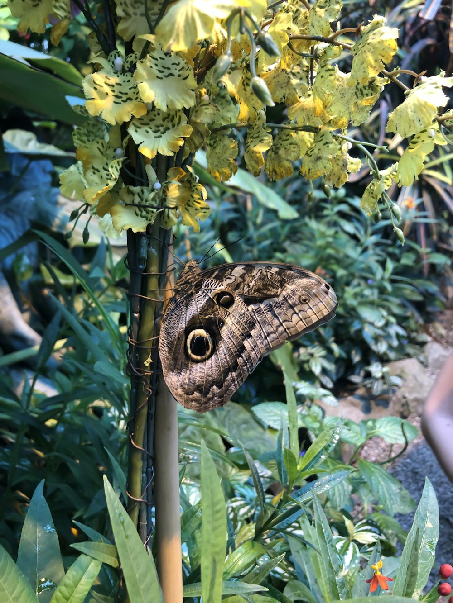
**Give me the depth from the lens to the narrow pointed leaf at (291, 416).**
36.0 cm

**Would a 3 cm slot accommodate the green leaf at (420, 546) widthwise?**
yes

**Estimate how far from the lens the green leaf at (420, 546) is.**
28.7 cm

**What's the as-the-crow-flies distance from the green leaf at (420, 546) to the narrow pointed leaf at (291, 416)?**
10.4 cm

